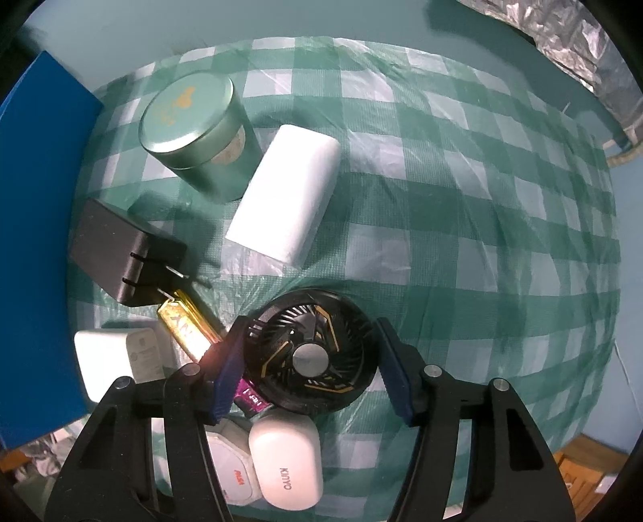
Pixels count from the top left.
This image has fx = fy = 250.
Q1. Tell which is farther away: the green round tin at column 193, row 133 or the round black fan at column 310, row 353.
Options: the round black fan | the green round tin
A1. the round black fan

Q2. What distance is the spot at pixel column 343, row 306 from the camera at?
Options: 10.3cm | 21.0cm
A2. 10.3cm

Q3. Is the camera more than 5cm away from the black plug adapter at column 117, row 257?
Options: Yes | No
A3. Yes

